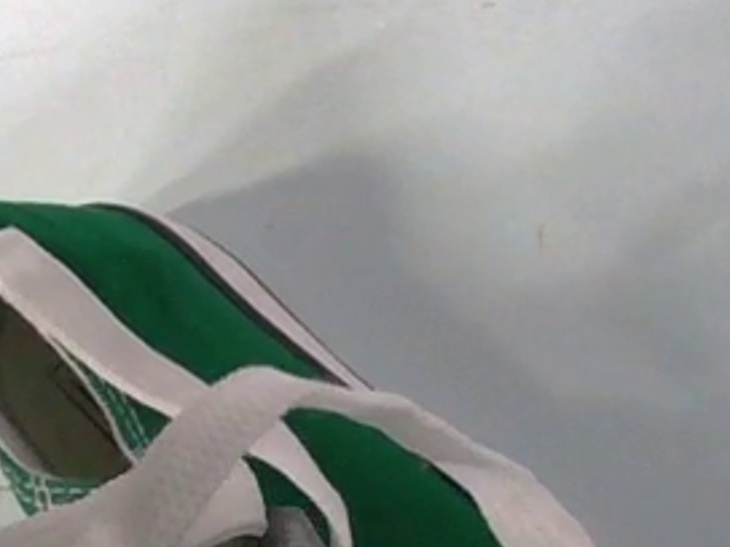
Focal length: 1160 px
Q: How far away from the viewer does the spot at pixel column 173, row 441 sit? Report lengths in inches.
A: 4.4 in
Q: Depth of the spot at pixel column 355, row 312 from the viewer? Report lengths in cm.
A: 26.5 cm
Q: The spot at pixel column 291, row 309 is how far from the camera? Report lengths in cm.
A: 27.1 cm
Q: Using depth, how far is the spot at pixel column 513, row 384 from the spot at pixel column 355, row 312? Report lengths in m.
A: 0.041 m
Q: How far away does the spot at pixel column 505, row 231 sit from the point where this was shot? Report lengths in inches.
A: 10.2 in
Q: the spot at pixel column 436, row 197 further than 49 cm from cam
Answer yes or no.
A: no
